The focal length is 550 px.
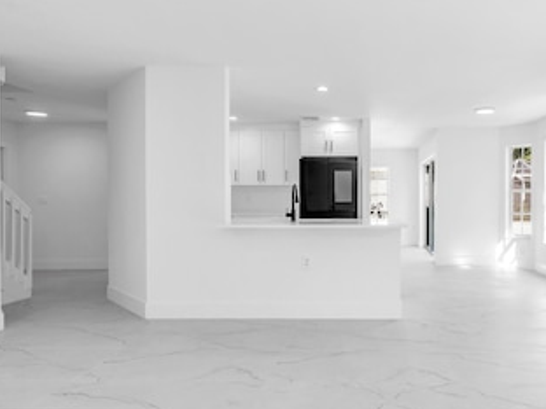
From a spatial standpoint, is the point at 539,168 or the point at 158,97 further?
the point at 539,168

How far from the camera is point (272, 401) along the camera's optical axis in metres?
3.02

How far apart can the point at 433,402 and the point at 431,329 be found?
172cm

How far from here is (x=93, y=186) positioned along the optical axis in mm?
9014

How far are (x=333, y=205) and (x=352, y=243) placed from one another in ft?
9.12

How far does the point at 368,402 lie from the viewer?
9.53 feet

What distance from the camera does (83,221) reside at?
908 cm

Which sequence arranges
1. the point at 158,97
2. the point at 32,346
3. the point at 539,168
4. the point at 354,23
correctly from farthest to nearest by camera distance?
the point at 539,168 > the point at 158,97 > the point at 32,346 > the point at 354,23

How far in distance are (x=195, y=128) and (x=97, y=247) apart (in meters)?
4.56

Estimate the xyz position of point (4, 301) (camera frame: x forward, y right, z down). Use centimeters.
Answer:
(639, -277, 103)

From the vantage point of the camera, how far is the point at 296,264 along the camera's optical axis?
5.19m

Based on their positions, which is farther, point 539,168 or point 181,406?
point 539,168

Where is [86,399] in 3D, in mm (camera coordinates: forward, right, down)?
(3222, -991, 1071)

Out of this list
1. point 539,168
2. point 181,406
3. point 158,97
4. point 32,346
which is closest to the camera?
point 181,406

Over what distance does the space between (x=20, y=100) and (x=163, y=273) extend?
10.8 ft

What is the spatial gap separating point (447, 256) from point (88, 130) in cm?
598

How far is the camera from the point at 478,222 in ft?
28.1

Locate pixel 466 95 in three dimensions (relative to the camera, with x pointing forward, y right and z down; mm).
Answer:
(5915, 2200, -1246)

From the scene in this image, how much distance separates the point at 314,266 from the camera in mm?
5169

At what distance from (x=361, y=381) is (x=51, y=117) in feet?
22.2

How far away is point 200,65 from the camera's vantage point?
16.9ft

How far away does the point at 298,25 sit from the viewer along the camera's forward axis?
151 inches

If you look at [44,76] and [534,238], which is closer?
[44,76]
